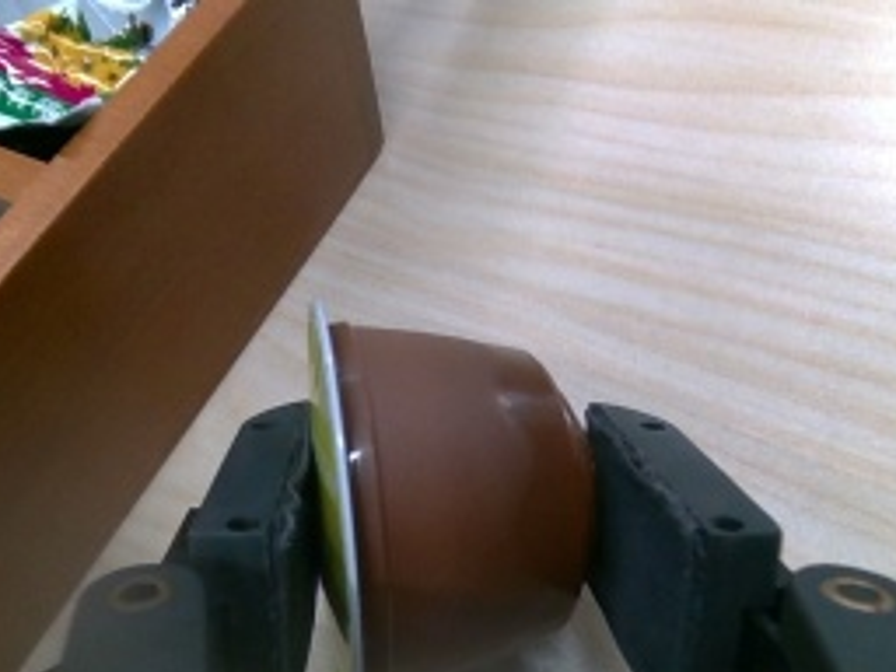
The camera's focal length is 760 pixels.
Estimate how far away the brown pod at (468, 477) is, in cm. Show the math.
True size ≈ 3.8 cm
Edges: (455, 340), (486, 660)
Size in pixels = sqrt((486 - 455)^2 + (660 - 340)^2) = 321 px
Depth = focal length * true size / size in pixels = 760 * 3.8 / 321 = 9.0 cm
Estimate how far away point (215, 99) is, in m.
0.11
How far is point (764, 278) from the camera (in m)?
0.14
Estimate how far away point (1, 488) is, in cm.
10.4
